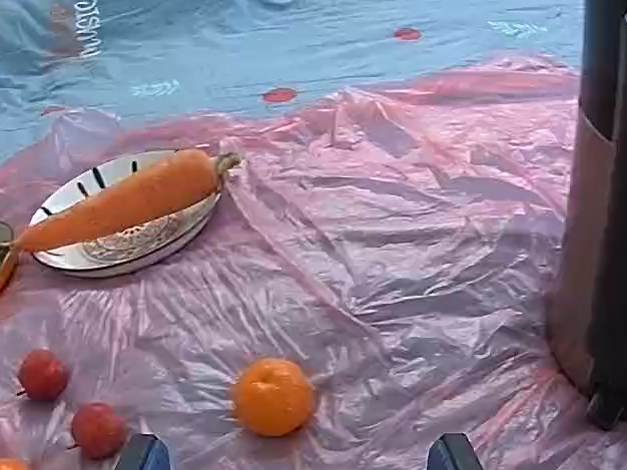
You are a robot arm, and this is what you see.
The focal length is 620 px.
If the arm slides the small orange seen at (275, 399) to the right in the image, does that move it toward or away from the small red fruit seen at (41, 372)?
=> Away from.
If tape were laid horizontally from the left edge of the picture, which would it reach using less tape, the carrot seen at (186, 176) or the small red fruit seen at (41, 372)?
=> The small red fruit.
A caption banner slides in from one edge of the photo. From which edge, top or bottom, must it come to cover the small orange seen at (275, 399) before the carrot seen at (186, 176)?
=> Bottom.
